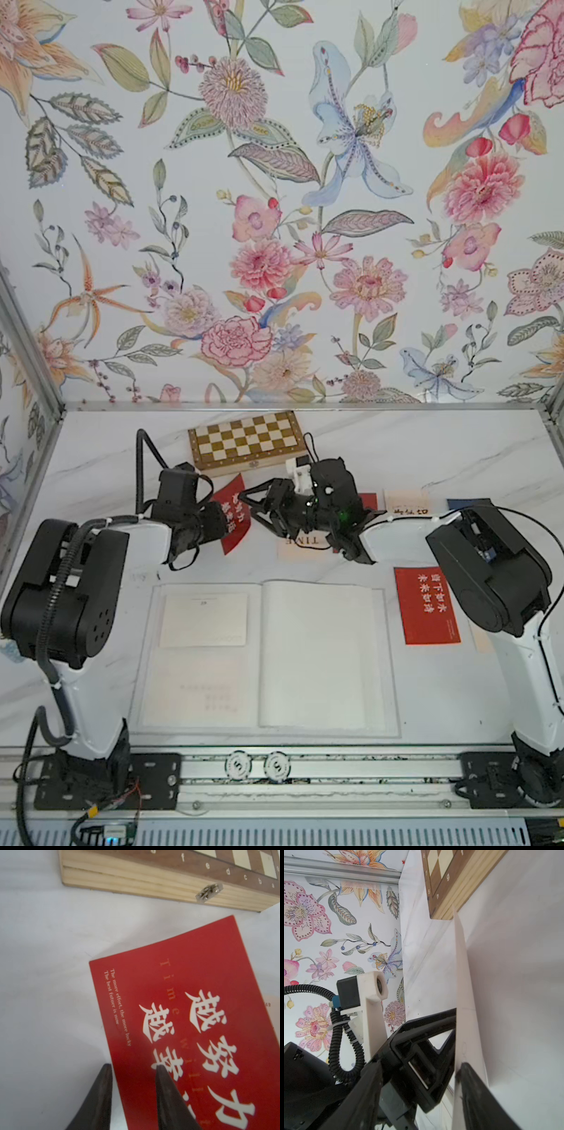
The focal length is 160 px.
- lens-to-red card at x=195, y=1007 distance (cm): 9
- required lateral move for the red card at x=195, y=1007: right
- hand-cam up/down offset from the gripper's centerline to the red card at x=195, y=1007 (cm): up by 4
